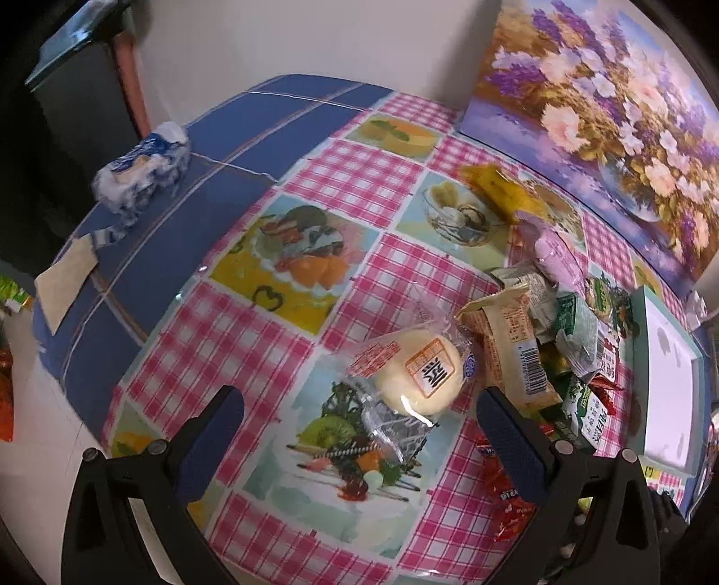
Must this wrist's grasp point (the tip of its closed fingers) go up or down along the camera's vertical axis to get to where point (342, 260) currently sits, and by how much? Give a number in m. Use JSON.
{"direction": "up", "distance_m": 0.077}

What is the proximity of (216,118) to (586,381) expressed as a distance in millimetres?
636

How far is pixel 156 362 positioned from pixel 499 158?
50.3cm

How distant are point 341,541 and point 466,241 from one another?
0.28 m

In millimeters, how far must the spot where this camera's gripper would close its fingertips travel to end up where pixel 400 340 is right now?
39

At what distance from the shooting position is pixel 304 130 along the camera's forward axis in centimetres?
33.1

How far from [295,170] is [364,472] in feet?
1.02

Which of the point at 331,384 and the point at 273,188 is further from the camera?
the point at 273,188

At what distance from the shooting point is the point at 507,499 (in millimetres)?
137

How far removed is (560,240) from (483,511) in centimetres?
23.1

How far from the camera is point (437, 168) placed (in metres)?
0.30

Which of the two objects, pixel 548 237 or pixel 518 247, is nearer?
pixel 548 237

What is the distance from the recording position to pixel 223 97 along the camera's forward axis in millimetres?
593

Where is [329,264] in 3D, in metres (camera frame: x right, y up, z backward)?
(-0.024, 0.038, -0.233)

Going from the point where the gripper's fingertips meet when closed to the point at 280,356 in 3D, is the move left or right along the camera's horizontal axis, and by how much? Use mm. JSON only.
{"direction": "left", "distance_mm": 57}

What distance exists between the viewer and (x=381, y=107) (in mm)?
380

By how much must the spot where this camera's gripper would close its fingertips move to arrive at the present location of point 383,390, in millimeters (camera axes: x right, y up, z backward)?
(15, -11, -21)

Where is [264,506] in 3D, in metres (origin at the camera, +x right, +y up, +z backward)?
(-0.063, -0.133, -0.145)

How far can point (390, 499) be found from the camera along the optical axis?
0.15 metres

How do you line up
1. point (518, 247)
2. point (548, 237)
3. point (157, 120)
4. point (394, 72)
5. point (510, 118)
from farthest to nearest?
point (157, 120)
point (394, 72)
point (510, 118)
point (518, 247)
point (548, 237)

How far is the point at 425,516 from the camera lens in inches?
5.84

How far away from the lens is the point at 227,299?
0.21 m

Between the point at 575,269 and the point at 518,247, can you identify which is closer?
the point at 575,269

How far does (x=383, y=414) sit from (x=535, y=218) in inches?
8.45

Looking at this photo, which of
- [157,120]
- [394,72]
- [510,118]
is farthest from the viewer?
[157,120]

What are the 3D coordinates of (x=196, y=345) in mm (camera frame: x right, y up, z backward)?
(-130, -29, -193)

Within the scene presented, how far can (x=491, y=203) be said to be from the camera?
0.28 meters
